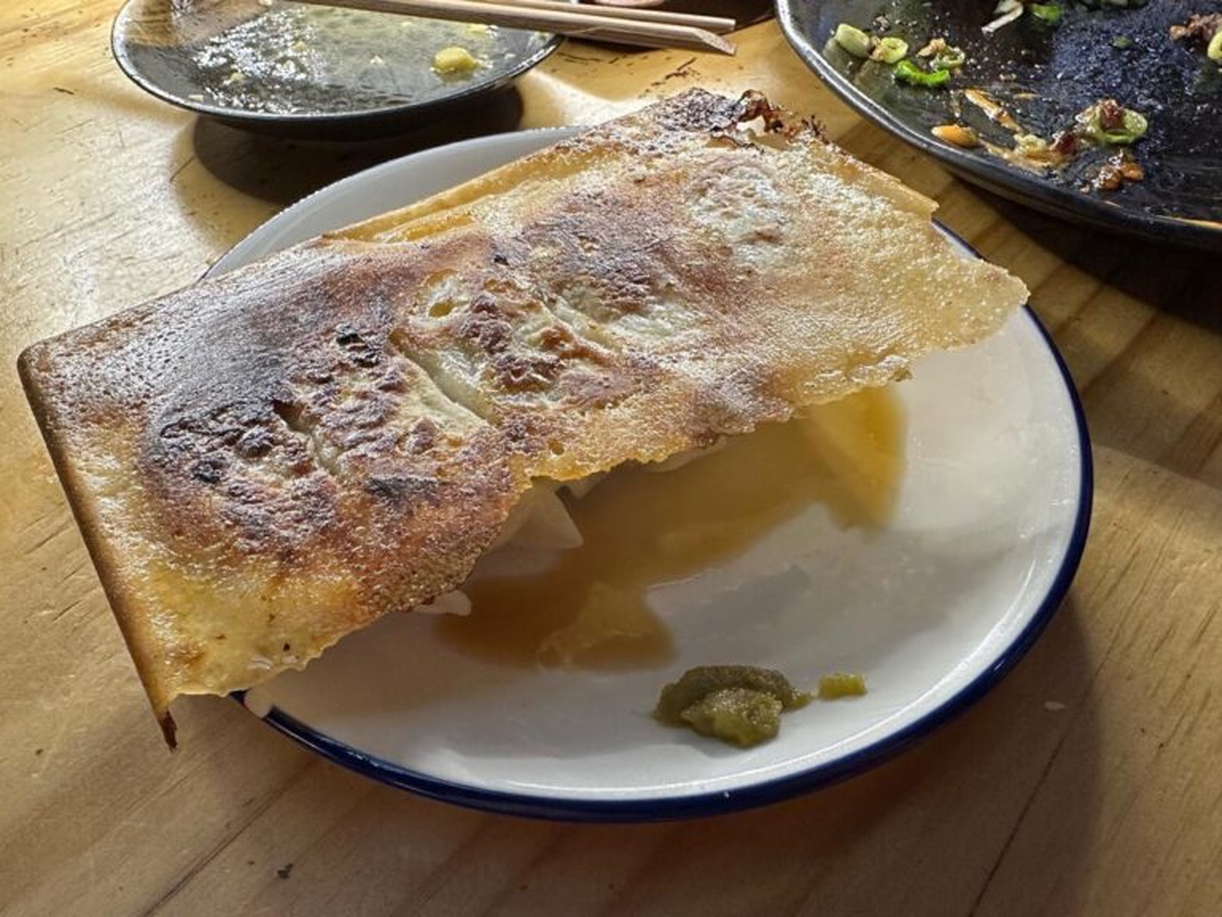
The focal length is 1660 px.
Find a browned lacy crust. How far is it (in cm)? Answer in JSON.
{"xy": [474, 370], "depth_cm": 34.6}
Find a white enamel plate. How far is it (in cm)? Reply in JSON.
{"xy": [735, 608], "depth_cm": 35.5}
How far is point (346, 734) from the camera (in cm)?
31.2
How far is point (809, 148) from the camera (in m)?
0.397
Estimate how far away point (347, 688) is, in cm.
32.3
